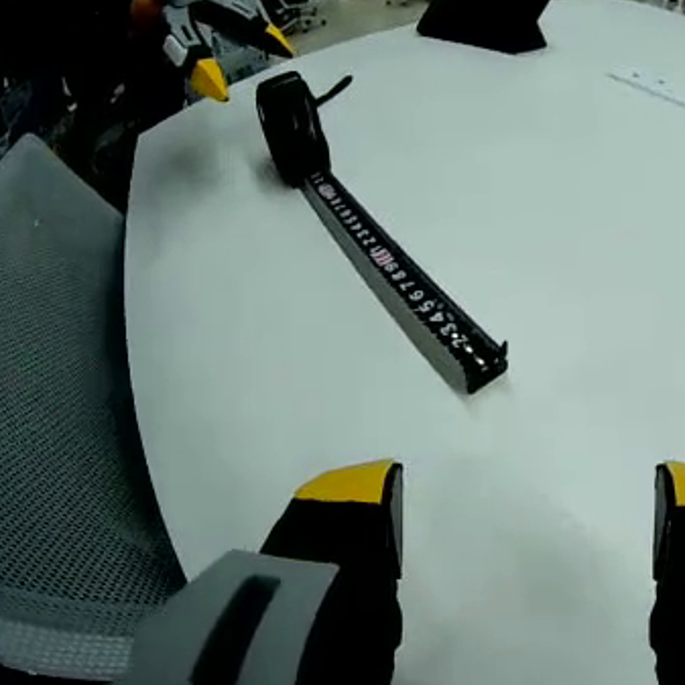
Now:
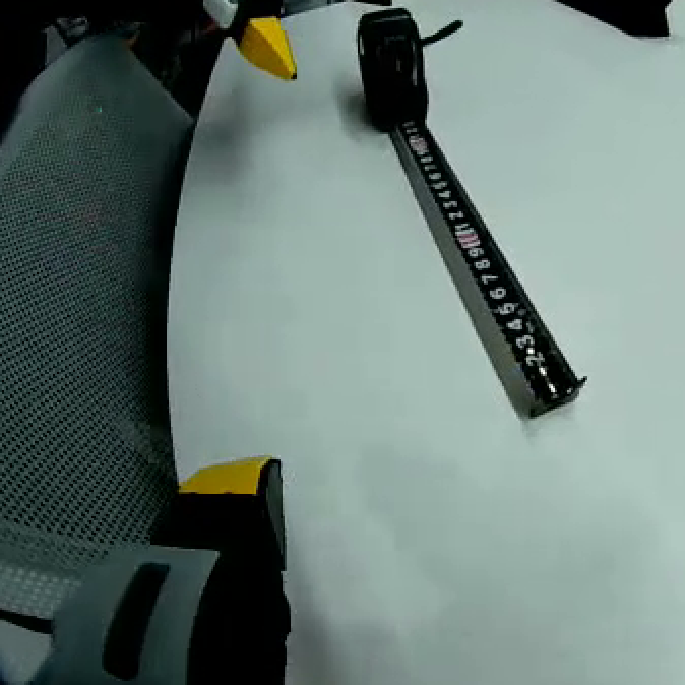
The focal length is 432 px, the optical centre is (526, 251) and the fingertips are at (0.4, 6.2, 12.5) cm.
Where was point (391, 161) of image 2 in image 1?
[305, 210]
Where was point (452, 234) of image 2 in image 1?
[368, 257]
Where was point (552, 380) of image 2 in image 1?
[479, 354]
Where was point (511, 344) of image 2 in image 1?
[436, 334]
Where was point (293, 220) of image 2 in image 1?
[229, 274]
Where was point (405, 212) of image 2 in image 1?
[324, 249]
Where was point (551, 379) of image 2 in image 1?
[478, 354]
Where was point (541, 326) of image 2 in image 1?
[460, 312]
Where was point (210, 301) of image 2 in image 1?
[169, 358]
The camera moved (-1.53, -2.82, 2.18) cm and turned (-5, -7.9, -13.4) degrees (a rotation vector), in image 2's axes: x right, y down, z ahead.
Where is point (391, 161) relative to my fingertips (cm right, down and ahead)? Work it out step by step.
Match in image 1: (305, 210)
Lens distortion: too large to triangulate
Estimated depth ≈ 28.7 cm
Right of the camera ≈ -9.5 cm
Down from the camera ≈ -6.3 cm
Offset = (right, down, depth) - fingertips = (-9.5, -6.3, 28.7) - (0.4, 6.2, 12.5) = (-9.9, -12.5, 16.2) cm
Between the fingers? no
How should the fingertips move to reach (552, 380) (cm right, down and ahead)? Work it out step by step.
Match in image 1: (479, 354)
Lens distortion: small
With the camera's turn undone = (479, 354) rotated by (5, 7.9, 13.4) degrees = (521, 308)
Disparity in y = 308 - 380 = -72 px
Pixels from centre = 308 - 251 = 57 px
Depth = (focal length * move down - pixels from centre * move ahead) / disparity = (432 * (-2.82) - 57 * 2.18) / (-72) = (-1218.24 - 124.26) / (-72) = -1342.5 / (-72) = 18.6 cm
Right of the camera = (x - centre x) * depth / focal length = (552 - 526) * 18.6 / 432 = 1.1 cm
Down from the camera = (y - centre y) * depth / focal length = (380 - 251) * 18.6 / 432 = 5.6 cm
Offset = (right, down, depth) - fingertips = (1.1, 5.6, 18.6) - (0.4, 6.2, 12.5) = (0.7, -0.6, 6.1) cm
Between the fingers? no
